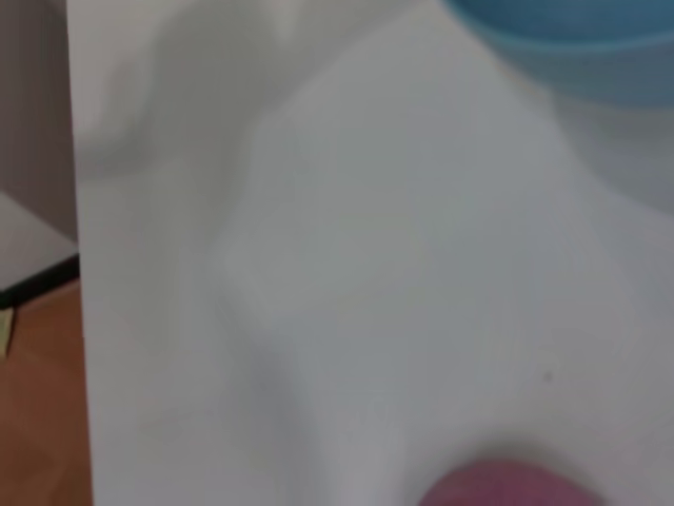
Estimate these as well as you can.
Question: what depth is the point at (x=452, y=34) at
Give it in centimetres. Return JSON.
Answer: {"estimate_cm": 36.0}

